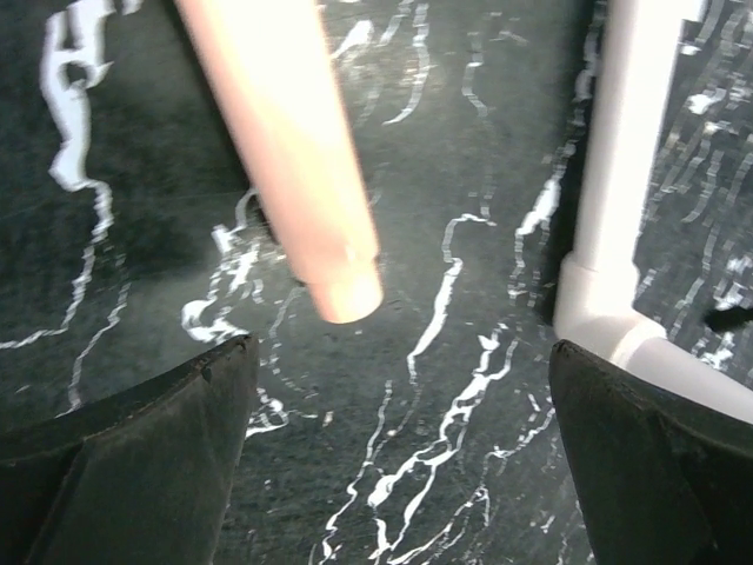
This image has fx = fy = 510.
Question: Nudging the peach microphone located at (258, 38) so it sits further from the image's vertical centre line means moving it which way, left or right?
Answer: Left.

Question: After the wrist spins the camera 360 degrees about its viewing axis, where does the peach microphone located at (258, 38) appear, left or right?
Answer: Left.

